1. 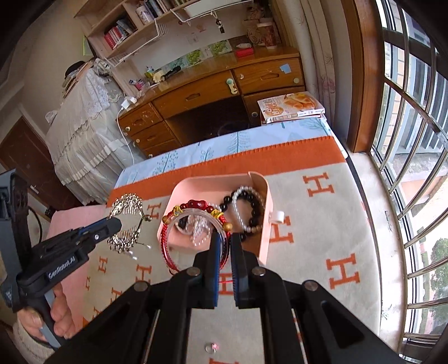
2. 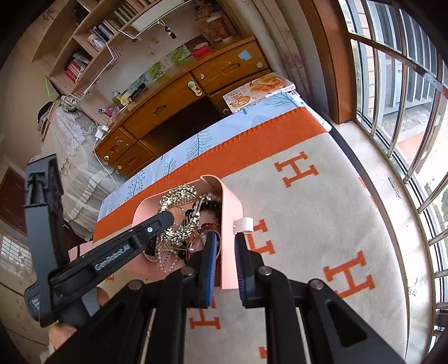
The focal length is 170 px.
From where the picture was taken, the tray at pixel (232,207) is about 7.4 inches away.
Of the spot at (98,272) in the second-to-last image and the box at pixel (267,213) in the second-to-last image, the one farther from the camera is the spot at (98,272) in the second-to-last image.
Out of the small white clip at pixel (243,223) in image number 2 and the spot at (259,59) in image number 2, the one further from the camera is the spot at (259,59) in image number 2.
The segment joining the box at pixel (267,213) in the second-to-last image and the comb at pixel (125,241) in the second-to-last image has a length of 7.4 inches.
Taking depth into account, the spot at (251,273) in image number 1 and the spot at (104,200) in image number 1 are 78.8 inches apart.
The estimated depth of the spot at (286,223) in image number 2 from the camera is 7.1 inches.
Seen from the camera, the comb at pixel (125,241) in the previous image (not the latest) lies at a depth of 6.9 inches.
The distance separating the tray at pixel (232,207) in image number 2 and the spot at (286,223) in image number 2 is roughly 2.5 inches.
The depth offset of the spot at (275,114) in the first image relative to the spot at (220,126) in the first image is -26.9 inches.
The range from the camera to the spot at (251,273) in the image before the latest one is 2.9 inches.
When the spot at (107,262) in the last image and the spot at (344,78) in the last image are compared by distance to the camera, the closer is the spot at (107,262) in the last image.
